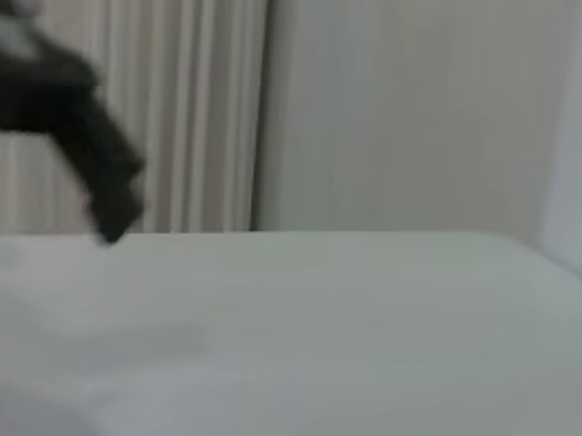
Q: distance from the spot at pixel x=415, y=366 to the spot at pixel x=84, y=304 in cm? Reply in plain English.
A: Just about 19.2 cm.
Q: Which has the larger distance to the camera, the spot at pixel x=406, y=106 or the spot at pixel x=254, y=390? Reply in plain English.
A: The spot at pixel x=406, y=106 sits farther back.
Q: how far away is the spot at pixel x=225, y=366 from the spot at pixel x=278, y=404
Give it in cm. Reply in plain English.
A: roughly 4.9 cm
Q: Tell me the distance between the camera and the spot at pixel x=415, y=366. Give it in cm. Reply in plain English.
A: It's roughly 69.9 cm from the lens.
Q: Is the spot at pixel x=267, y=128 farther from the camera than the spot at pixel x=278, y=404, or is it the other way around? Reply in plain English.
A: The spot at pixel x=267, y=128 is farther.
